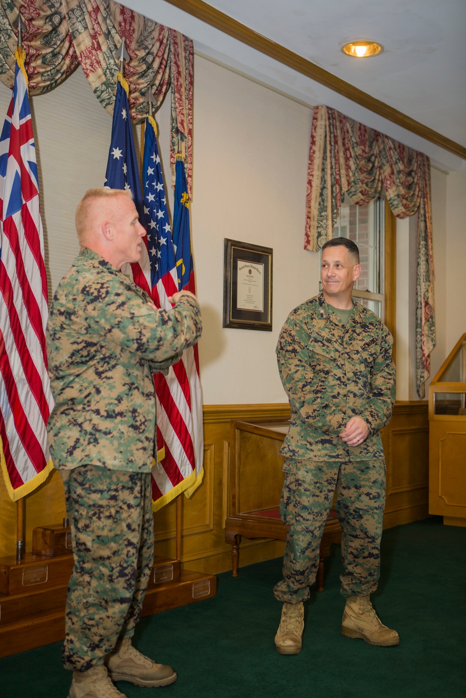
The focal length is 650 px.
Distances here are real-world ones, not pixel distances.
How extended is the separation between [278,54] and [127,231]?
2.52 metres

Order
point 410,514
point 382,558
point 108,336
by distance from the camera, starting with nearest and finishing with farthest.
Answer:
point 108,336 < point 382,558 < point 410,514

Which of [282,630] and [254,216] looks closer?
[282,630]

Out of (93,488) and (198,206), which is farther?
(198,206)

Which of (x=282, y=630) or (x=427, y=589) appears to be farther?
(x=427, y=589)

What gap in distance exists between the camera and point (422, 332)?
576cm

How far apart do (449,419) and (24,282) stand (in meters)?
3.88

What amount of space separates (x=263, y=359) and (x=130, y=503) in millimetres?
2500

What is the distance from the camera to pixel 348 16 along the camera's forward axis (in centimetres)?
369

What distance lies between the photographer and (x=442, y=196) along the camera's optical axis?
20.9ft

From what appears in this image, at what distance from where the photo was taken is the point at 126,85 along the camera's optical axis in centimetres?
332

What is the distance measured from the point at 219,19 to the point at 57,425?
272 centimetres

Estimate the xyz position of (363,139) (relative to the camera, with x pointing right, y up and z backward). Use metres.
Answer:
(1.04, 1.67, -5.19)

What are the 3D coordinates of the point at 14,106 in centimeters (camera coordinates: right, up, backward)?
(-97, 108, -290)

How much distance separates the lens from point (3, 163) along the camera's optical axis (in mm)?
2895

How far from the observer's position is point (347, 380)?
265cm

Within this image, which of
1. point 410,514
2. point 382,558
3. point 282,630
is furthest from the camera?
point 410,514

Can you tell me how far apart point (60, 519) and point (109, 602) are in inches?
50.4

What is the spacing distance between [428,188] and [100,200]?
4565 millimetres

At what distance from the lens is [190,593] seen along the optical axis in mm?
3254

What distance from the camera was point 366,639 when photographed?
9.03 ft

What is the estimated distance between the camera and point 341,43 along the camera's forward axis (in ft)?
13.1

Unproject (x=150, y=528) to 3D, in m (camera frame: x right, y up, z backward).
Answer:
(-0.28, -0.61, -2.20)
